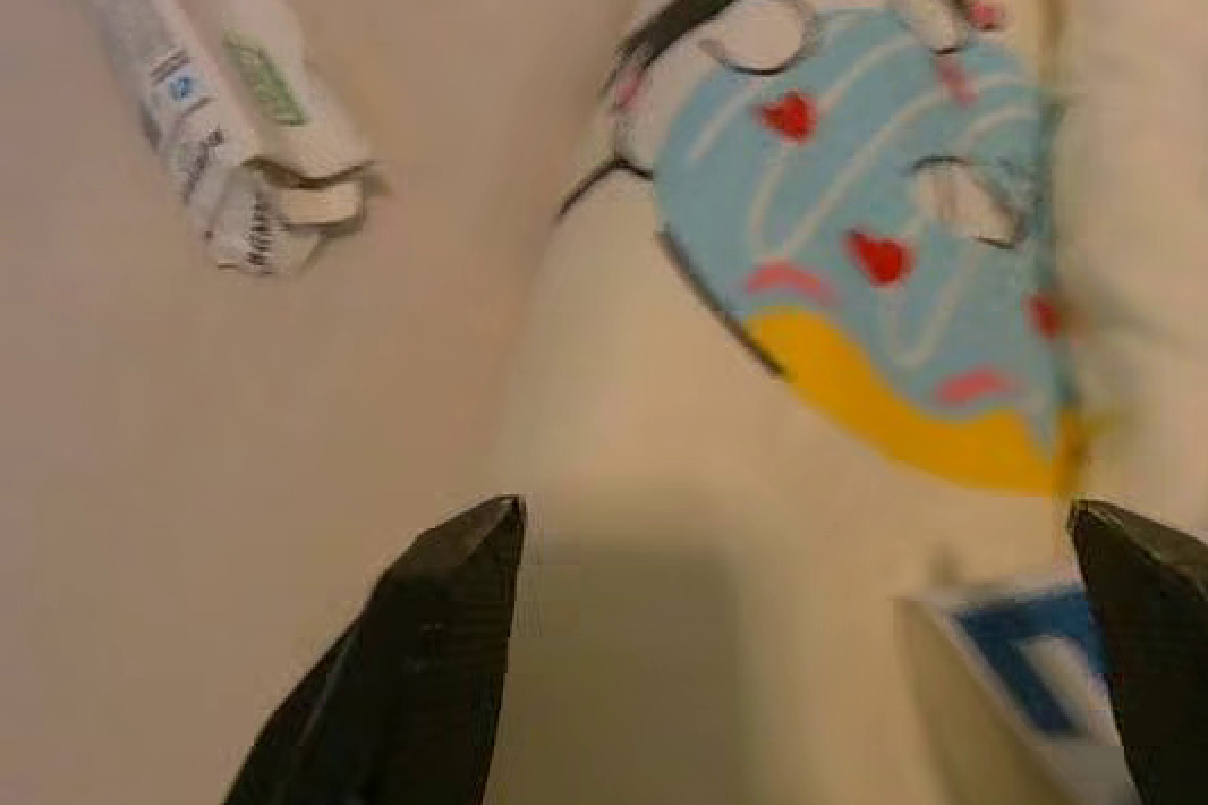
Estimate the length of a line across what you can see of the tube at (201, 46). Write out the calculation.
Real size ≈ 4.1 cm
Opposite edges: (125, 87), (287, 2)
Apparent size = √((287 - 125)² + (87 - 2)²) = 183 px
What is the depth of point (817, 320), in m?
0.164
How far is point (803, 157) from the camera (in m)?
0.179
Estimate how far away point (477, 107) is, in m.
0.224
